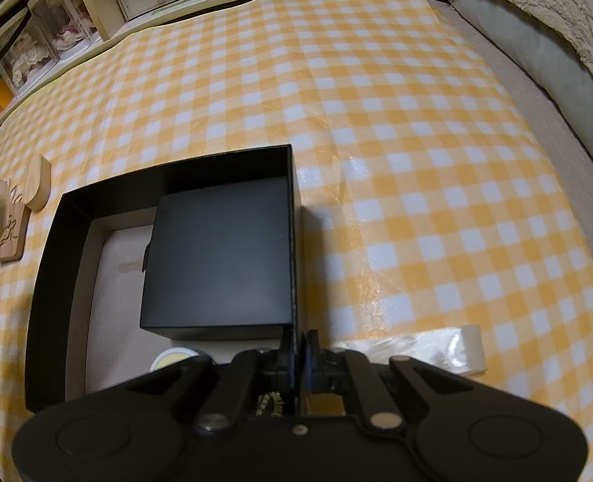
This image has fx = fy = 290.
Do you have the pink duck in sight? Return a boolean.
false
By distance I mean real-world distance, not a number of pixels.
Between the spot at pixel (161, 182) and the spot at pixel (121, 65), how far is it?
~37.2 cm
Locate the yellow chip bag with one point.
I can't find the yellow chip bag in this picture.
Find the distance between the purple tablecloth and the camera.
I'd need a view that shows the purple tablecloth, and this one doesn't.
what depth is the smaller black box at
~15.5 cm
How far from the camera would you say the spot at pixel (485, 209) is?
~21.5 cm
